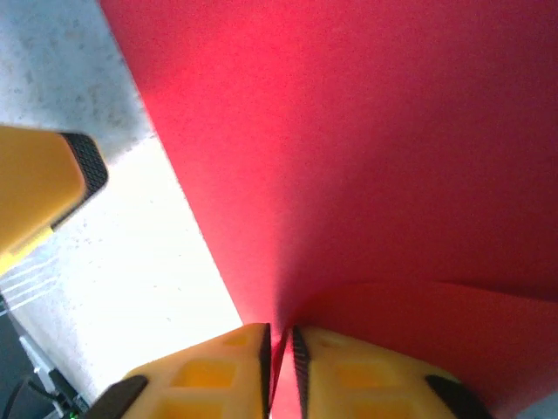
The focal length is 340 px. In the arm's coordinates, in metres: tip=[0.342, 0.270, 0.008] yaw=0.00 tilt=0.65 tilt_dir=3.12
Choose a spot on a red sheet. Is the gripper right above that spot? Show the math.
Red sheet: pixel (351, 141)
Going straight down, the gripper lands at: (285, 339)
Gap right in the picture ~ 0.015 m
Gap up in the picture ~ 0.056 m
Picture right, in the arm's axes = (cos(yaw), sin(yaw)) = (cos(0.00), sin(0.00)) = (1.000, 0.000)
Picture up, in the arm's axes = (-sin(yaw), cos(yaw)) = (0.000, 1.000)
Move = gap right * picture right + gap up * picture up = 0.015 * (1.000, 0.000) + 0.056 * (0.000, 1.000) = (0.015, 0.056) m
New position = tip + move = (0.342, 0.270) + (0.015, 0.056) = (0.357, 0.326) m
Distance to move = sqrt(0.015**2 + 0.056**2) = 0.058 m
Lined up (within 0.02 m)? 0.058 >= 0.02, so no
